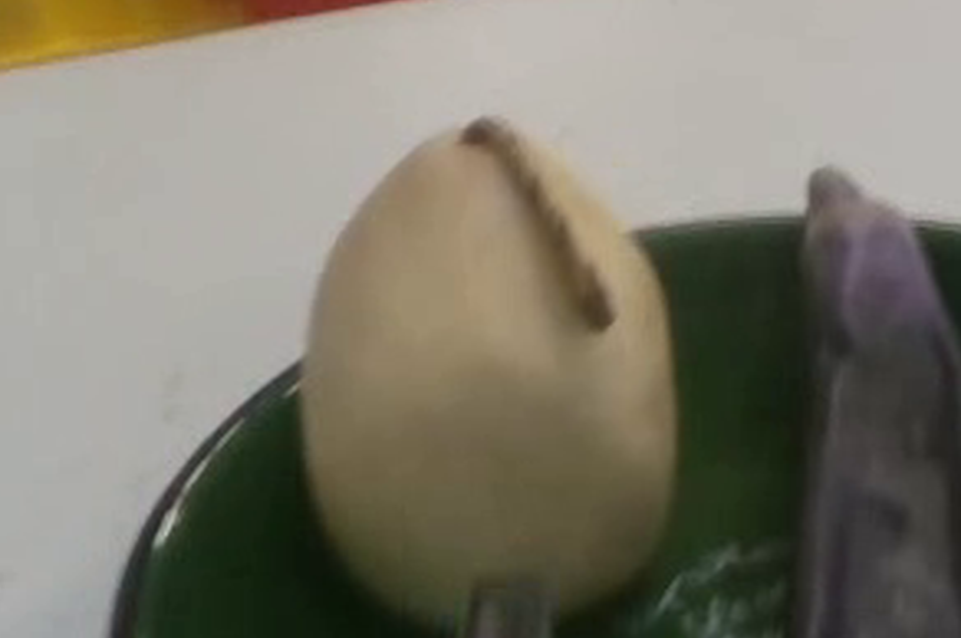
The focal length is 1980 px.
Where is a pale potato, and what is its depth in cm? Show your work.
Location: (488, 383)
Opposite edges: (304, 373), (673, 373)
Size in pixels = 673 − 304 = 369 px
Actual size ≈ 6.4 cm
Distance from the camera = focal length × actual size / size in pixels = 1980 × 6.4 / 369 = 34.3 cm
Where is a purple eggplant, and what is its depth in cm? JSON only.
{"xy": [893, 537], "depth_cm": 32.4}
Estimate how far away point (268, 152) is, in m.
0.56
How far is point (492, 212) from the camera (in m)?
0.34
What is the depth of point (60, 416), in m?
0.45
